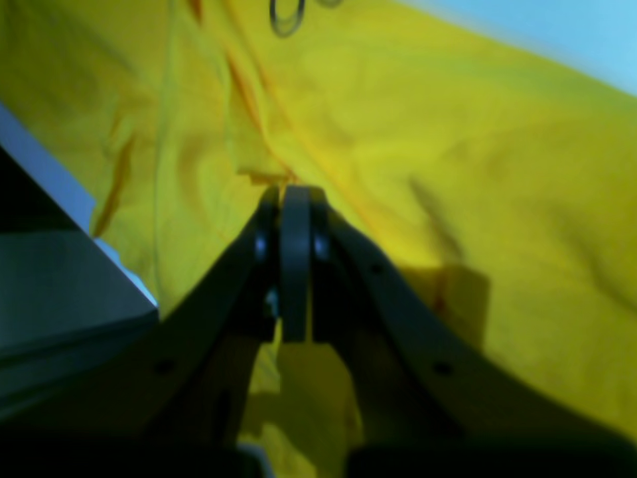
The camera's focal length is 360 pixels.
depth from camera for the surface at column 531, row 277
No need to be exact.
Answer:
around 5in
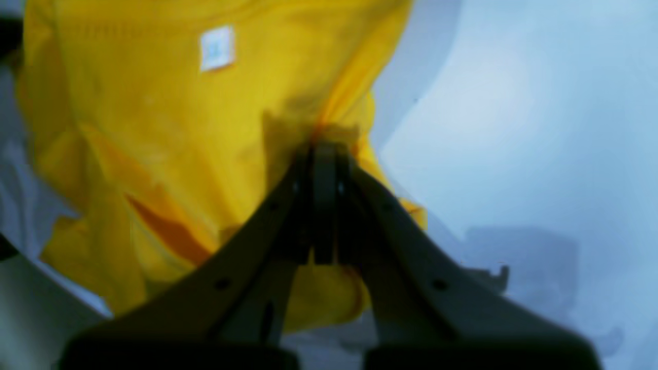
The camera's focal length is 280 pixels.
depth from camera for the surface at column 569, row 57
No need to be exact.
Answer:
around 5in
